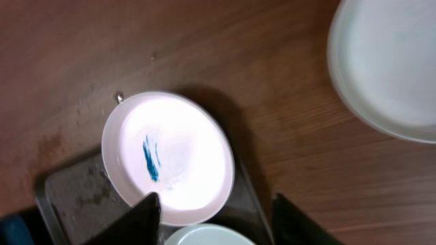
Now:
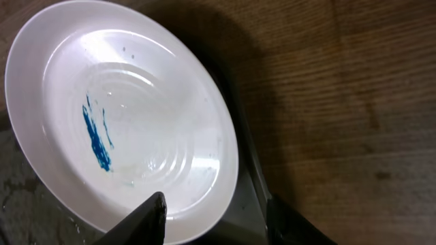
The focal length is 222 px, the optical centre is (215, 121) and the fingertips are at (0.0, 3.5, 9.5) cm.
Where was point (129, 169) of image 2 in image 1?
[170, 178]
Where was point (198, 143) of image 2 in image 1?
[209, 160]
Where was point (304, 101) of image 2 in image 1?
[264, 132]
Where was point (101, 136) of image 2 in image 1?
[153, 159]
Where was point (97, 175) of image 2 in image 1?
[149, 183]
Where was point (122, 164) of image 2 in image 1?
[166, 175]
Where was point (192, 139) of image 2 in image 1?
[205, 157]
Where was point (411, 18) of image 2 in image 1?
[308, 91]
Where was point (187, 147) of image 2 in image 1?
[203, 162]
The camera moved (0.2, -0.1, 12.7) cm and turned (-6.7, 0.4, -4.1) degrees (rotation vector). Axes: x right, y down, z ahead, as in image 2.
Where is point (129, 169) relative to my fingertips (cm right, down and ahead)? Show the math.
Match in image 1: (170, 178)
Lens distortion: small
Without the rotation = (170, 178) rotated by (6.7, -0.4, 4.1) degrees = (166, 148)
Disparity in x = 166 - 129 = 37 px
Pixels from centre = 166 - 215 = -49 px
Depth = (focal length · move right - pixels from centre · move ahead) / disparity = (222 · 0.2 - (-49) · 12.7) / 37 = (44.4 - (-622.3)) / 37 = 666.7 / 37 = 18.0 cm
Right of the camera = (x - centre x) · depth / focal length = (129 - 215) · 18.0 / 222 = -7.0 cm
Down from the camera = (y - centre y) · depth / focal length = (169 - 121) · 18.0 / 222 = 3.9 cm
Offset = (right, down, depth) - fingertips = (-7.0, 3.9, 18.0) - (0.0, 3.5, 9.5) = (-7.0, 0.4, 8.5) cm
Would closing now pinch that exact spot? no
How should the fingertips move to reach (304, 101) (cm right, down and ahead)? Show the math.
Match in image 1: (264, 132)
Lens distortion: small
Without the rotation = (264, 132) rotated by (6.7, -0.4, 4.1) degrees = (262, 109)
Disparity in x = 262 - 304 = -42 px
Pixels from centre = 262 - 215 = 47 px
Depth = (focal length · move right - pixels from centre · move ahead) / disparity = (222 · 0.2 - 47 · 12.7) / (-42) = (44.4 - 596.9) / (-42) = -552.5 / (-42) = 13.2 cm
Right of the camera = (x - centre x) · depth / focal length = (304 - 215) · 13.2 / 222 = 5.3 cm
Down from the camera = (y - centre y) · depth / focal length = (101 - 121) · 13.2 / 222 = -1.2 cm
Offset = (right, down, depth) - fingertips = (5.3, -1.2, 13.2) - (0.0, 3.5, 9.5) = (5.3, -4.7, 3.7) cm
Would closing now pinch that exact spot? no
